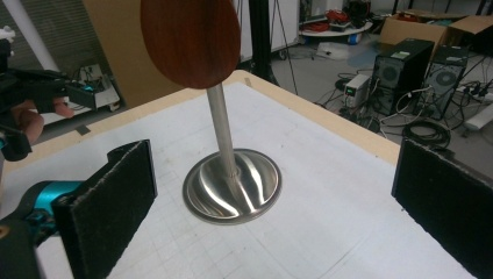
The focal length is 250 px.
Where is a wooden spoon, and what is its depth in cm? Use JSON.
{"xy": [191, 27], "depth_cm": 18.7}
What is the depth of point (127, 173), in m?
0.07
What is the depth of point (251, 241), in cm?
30.0
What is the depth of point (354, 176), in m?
0.36
